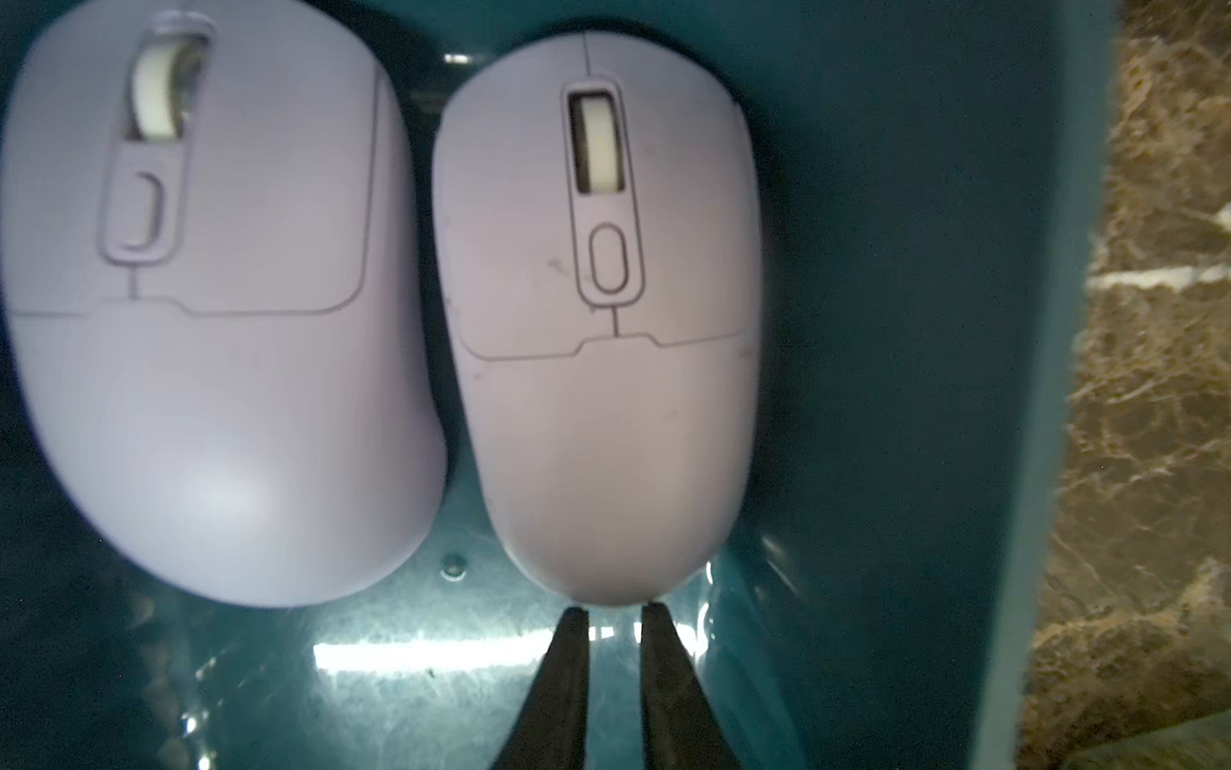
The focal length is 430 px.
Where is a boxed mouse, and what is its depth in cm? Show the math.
Pixel: (598, 373)
Endpoints: (449, 331), (762, 305)
Span in pixels = √((762 − 449)² + (331 − 305)²) = 314 px
True span ≈ 5.5 cm
Depth = focal length × true span / span in pixels = 430 × 5.5 / 314 = 7.5 cm
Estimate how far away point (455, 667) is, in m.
0.113
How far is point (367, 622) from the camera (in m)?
0.110
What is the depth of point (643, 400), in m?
0.073
